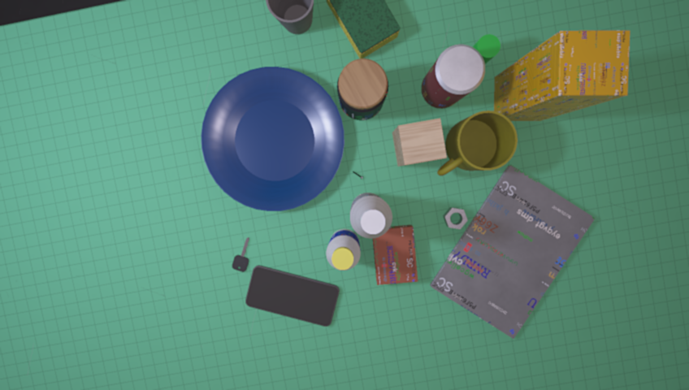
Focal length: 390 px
Can you tell if the box @ (x=396, y=256) is more than 100 cm away from the camera? (Y/N)

N.

Distance of the book @ (x=512, y=251) from the lens?

~64.2 cm.

I'm trying to figure out if the key @ (x=241, y=259) or the can @ (x=452, y=76) is closer to the camera. Which?

The can.

I want to know how far the key @ (x=241, y=259) is from the book @ (x=512, y=251).

~44.9 cm.

What distance separates point (x=385, y=296) from the camera?

~66.1 cm.

